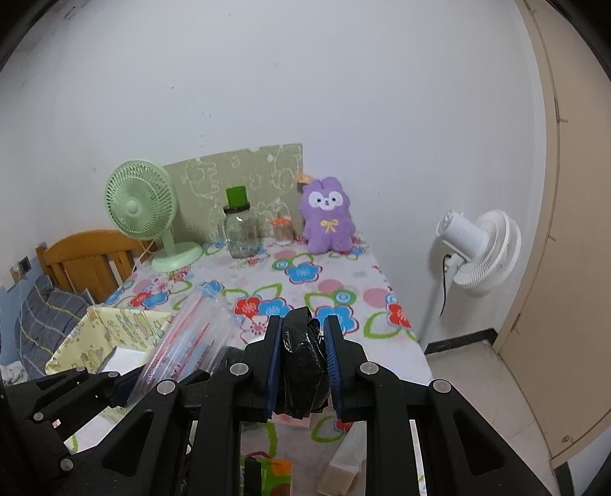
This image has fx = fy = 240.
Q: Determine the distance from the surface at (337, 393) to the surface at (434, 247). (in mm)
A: I get 856 millimeters.
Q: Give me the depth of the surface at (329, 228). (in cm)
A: It's about 60.0 centimeters away.
